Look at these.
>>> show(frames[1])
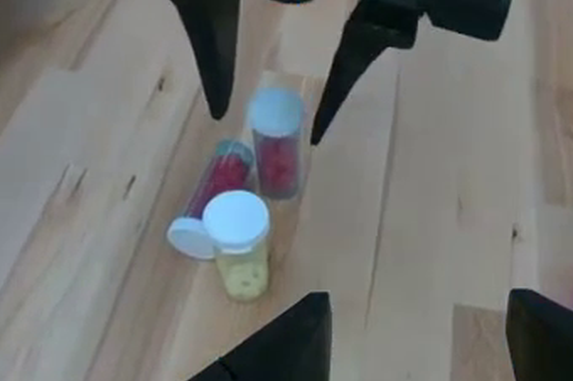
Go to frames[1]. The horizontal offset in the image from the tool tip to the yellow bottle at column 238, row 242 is 6 centimeters left.
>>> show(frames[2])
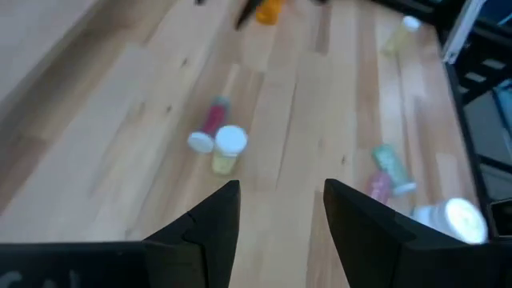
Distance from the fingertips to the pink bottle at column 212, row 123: 18 centimeters.
